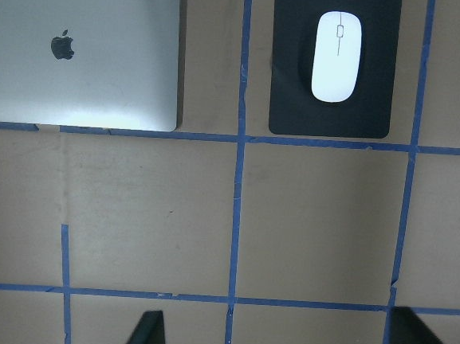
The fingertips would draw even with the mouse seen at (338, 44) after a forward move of 334 millimeters.
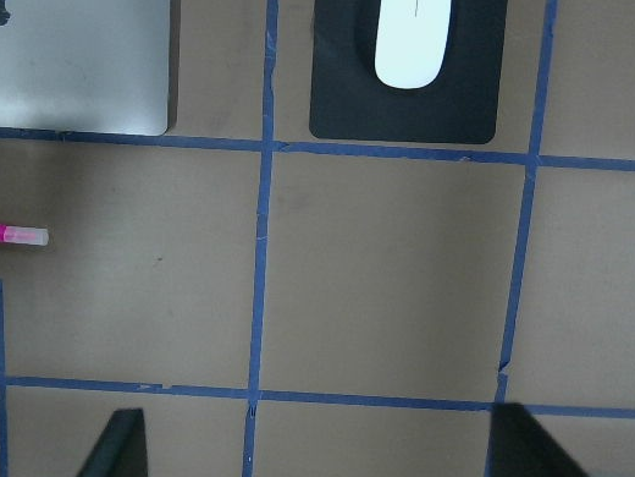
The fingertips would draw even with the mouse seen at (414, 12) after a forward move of 331 millimeters.
